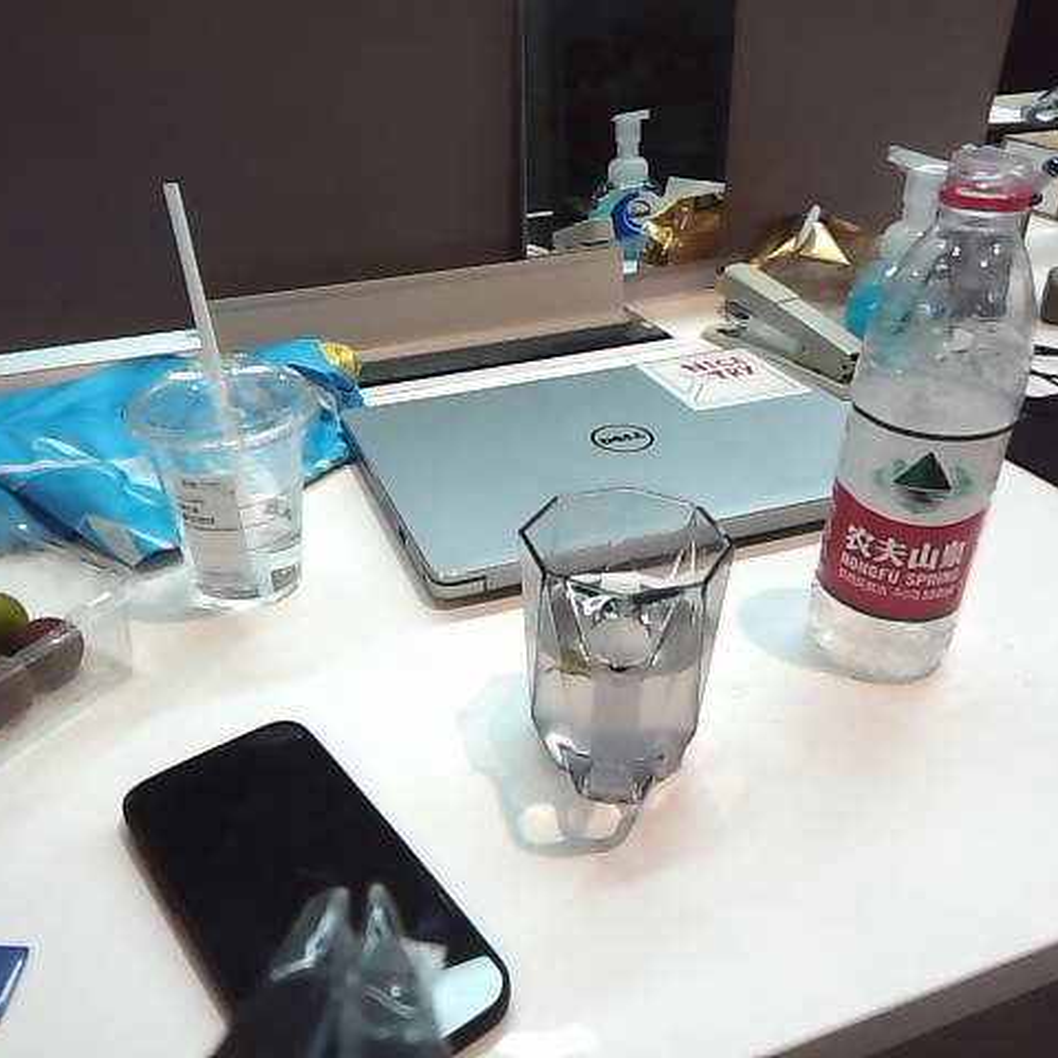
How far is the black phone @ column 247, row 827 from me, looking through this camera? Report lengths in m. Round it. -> 0.39 m
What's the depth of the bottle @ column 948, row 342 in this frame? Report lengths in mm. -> 384 mm
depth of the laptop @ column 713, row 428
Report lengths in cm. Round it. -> 65 cm
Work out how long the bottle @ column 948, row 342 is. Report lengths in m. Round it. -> 0.23 m
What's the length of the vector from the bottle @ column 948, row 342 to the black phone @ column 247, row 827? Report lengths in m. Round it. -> 0.33 m
